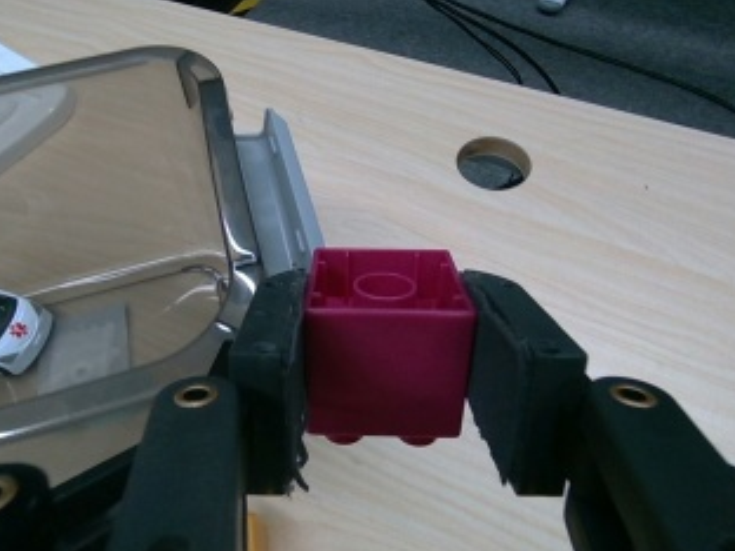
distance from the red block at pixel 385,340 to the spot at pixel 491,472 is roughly 186 millimeters
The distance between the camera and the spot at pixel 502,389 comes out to 79 millimeters.
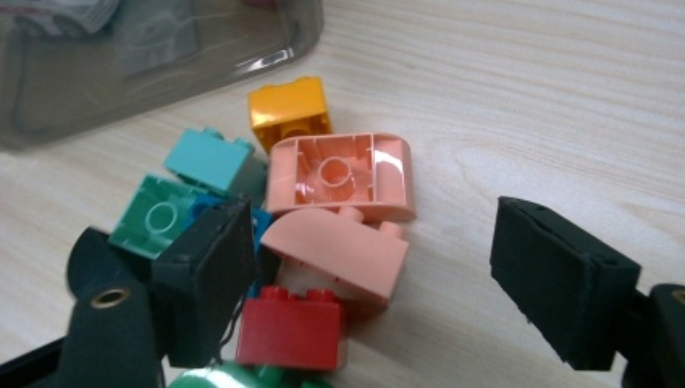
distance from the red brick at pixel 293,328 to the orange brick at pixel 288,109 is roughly 84 millimeters
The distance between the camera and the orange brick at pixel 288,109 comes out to 143 millimeters.
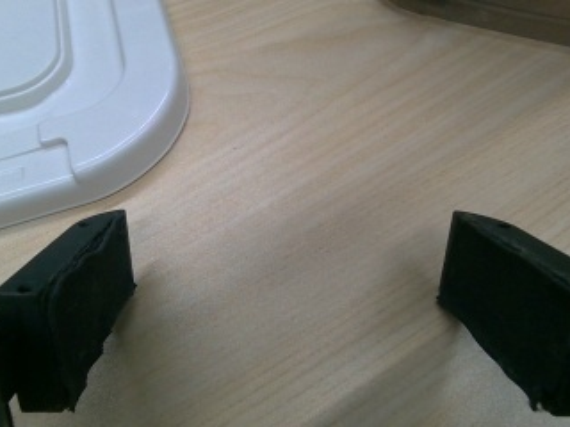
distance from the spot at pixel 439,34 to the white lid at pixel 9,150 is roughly 157 millimeters
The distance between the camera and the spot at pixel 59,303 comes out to 59 millimeters.
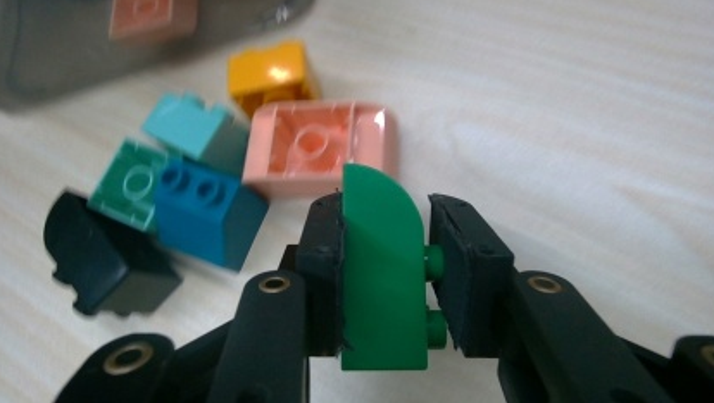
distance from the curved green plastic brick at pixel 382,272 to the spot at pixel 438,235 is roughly 18 millimeters
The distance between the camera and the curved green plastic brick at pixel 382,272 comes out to 86 millimeters.
